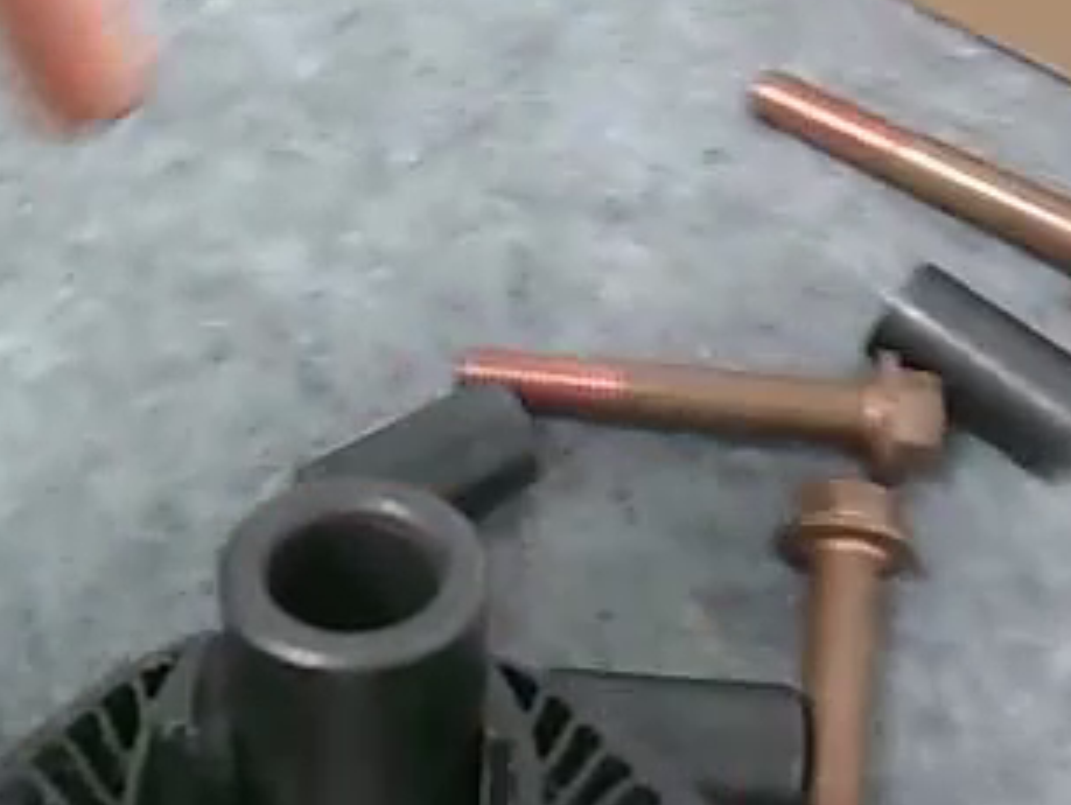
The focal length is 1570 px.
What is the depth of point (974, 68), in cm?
29.4
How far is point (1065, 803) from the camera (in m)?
0.223
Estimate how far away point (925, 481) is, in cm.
24.9
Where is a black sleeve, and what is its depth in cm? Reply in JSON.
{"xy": [348, 761], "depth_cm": 11.4}
